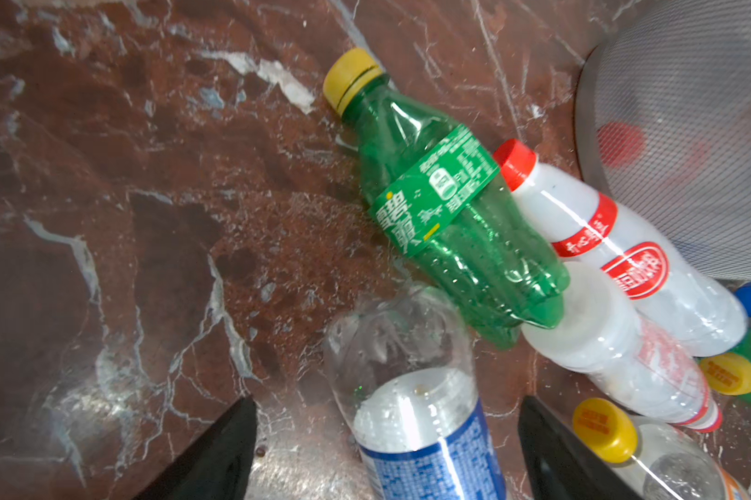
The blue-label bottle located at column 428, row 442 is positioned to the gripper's right.
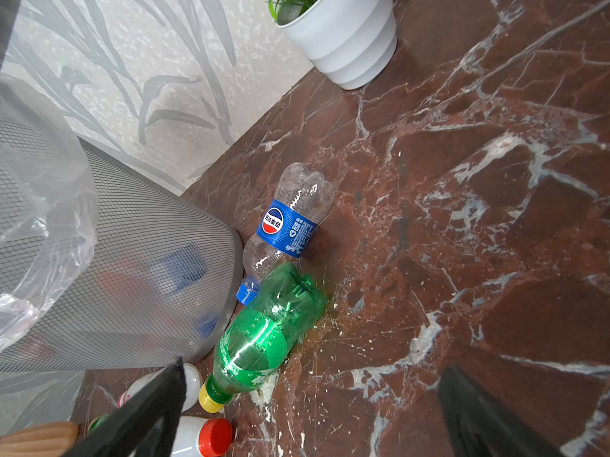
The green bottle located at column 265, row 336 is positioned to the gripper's left.
